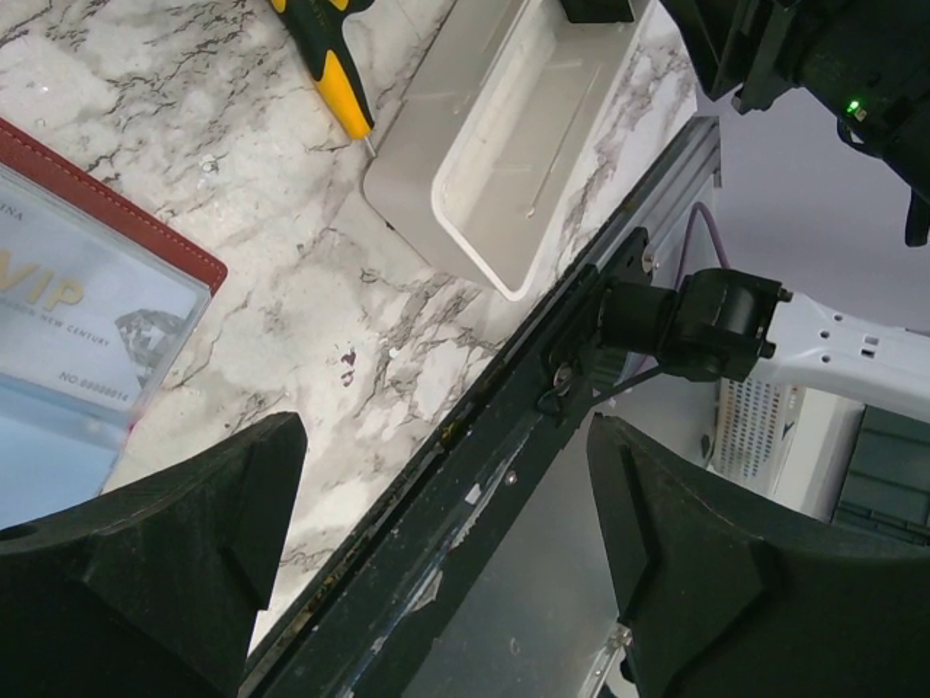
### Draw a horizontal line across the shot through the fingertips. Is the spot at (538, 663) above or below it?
below

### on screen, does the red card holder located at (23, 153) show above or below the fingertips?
above

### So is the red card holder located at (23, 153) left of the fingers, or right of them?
left

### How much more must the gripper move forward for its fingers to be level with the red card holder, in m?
0.086

